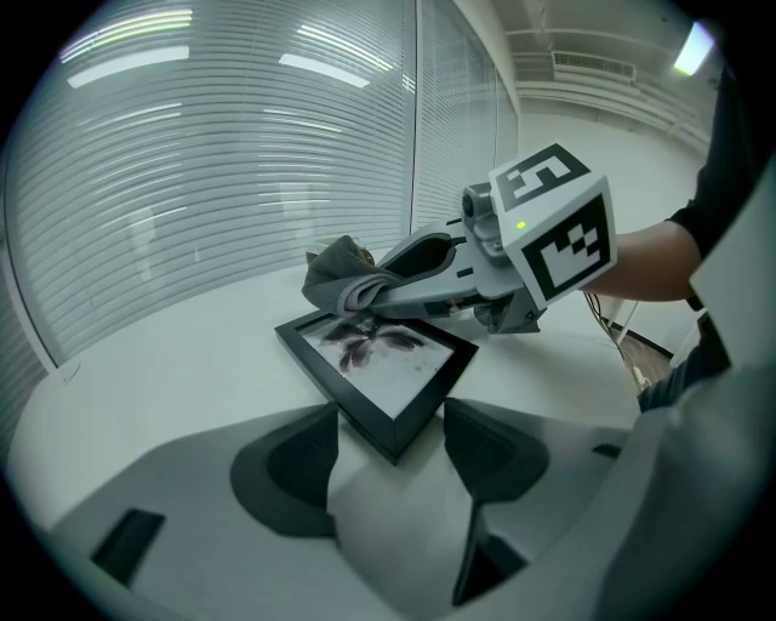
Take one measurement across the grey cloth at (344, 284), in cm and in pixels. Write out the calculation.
Physical size ≈ 5.4 cm
Edge pixels: (325, 309), (365, 259)
Size in the image = √((365 − 325)² + (309 − 259)²) = 64 px
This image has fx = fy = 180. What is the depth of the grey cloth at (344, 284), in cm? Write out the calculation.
Depth = focal length × physical size / size in the image = 180 × 5.4 / 64 = 15.2 cm
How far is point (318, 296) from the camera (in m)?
0.149
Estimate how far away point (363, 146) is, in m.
0.402
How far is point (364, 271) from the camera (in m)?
0.150
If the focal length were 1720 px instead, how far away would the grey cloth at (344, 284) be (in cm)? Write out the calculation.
Depth = focal length × physical size / size in the image = 1720 × 5.4 / 64 = 145.1 cm
